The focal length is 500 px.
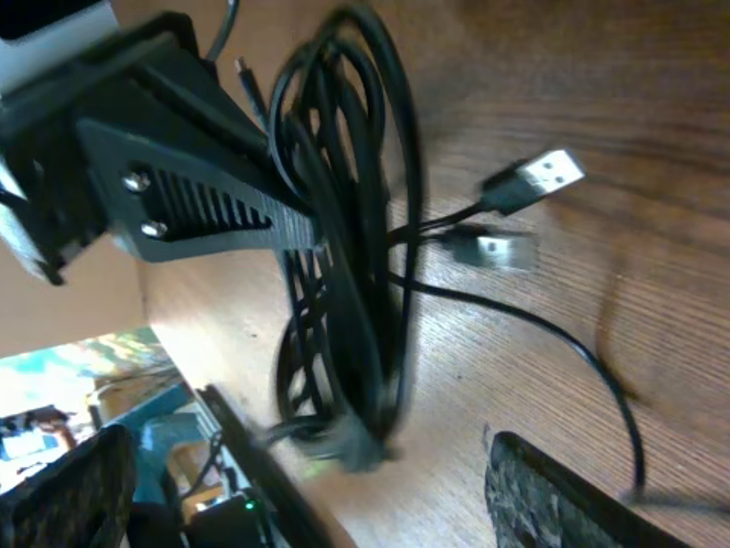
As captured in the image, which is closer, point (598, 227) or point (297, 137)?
point (297, 137)

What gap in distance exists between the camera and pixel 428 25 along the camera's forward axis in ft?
0.718

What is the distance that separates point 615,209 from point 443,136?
82 mm

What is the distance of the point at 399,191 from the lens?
0.256 meters

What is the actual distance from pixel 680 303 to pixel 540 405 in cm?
7.1

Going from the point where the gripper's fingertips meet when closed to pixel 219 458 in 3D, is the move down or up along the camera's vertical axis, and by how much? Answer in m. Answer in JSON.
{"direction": "down", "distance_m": 0.170}

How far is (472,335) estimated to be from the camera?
0.234 m

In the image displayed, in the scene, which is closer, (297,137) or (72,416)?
(297,137)

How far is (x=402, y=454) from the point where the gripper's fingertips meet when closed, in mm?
220

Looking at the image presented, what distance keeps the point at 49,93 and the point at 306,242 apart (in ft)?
0.302

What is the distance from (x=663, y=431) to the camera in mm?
174

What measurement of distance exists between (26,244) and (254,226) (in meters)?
0.077

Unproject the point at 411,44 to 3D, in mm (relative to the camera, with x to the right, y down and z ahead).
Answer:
(21, -105, 229)

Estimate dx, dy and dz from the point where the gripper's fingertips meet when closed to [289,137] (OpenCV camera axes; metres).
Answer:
(-0.012, -0.073, 0.045)

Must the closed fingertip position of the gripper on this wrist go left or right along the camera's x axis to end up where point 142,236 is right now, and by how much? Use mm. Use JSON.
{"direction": "left", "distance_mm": 70}

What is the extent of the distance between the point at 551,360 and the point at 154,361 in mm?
2586

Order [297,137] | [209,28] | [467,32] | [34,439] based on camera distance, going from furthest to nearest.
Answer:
[34,439]
[209,28]
[467,32]
[297,137]

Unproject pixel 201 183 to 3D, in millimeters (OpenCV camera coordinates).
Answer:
(-51, -28, 149)

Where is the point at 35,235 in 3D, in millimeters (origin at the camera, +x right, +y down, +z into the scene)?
(-108, -13, 151)

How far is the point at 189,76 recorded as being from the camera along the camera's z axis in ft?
0.517

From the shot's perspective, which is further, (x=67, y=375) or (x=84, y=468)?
(x=67, y=375)

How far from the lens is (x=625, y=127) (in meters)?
0.164

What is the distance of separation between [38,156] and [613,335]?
197 mm

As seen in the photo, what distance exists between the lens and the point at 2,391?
82.90 inches

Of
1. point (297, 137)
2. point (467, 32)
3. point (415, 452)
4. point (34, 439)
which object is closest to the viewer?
point (297, 137)

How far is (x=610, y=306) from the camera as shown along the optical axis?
0.180 m

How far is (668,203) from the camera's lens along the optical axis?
15.9 centimetres
